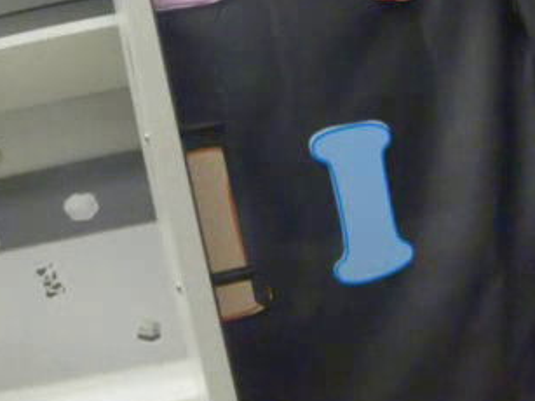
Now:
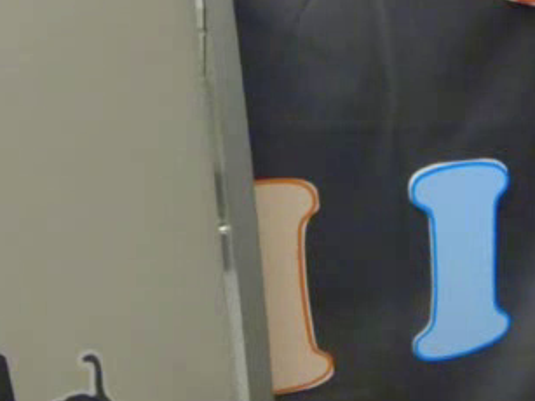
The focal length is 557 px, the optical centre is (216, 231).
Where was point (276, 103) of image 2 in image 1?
[199, 94]
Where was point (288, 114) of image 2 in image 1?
[209, 101]
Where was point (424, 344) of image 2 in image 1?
[342, 271]
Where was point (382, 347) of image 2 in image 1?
[309, 277]
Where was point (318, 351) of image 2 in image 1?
[254, 284]
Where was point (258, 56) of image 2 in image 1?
[181, 61]
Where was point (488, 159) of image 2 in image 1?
[372, 120]
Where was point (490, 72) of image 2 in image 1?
[366, 56]
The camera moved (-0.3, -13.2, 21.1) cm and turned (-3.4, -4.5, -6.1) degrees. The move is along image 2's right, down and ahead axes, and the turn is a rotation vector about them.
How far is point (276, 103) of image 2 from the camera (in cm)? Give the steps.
Same point in image 1: (199, 94)
Lens distortion: too large to triangulate
Estimated depth ~ 69.6 cm
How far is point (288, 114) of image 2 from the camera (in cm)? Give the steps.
Same point in image 1: (209, 101)
Lens distortion: too large to triangulate
Estimated depth ~ 70.0 cm
